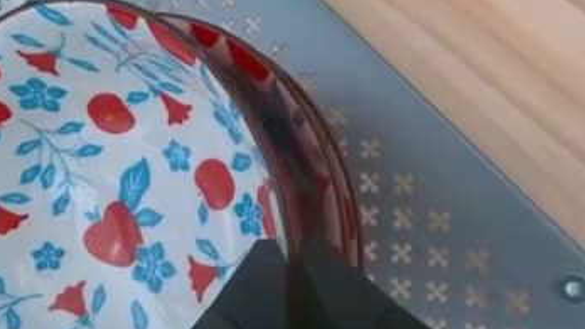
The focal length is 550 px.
Input: what is distance of the point at [98, 235] to the camera
[a] 0.24 meters [b] 0.11 meters [c] 0.37 meters [d] 0.16 meters
Output: [d] 0.16 meters
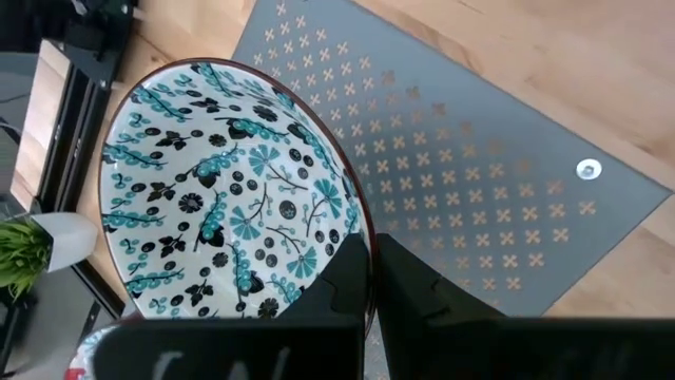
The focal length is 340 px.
Input: what is distance of the point at [452, 38] to the camera
[a] 0.31 meters [b] 1.09 meters [c] 2.07 meters [d] 0.58 meters
Output: [a] 0.31 meters
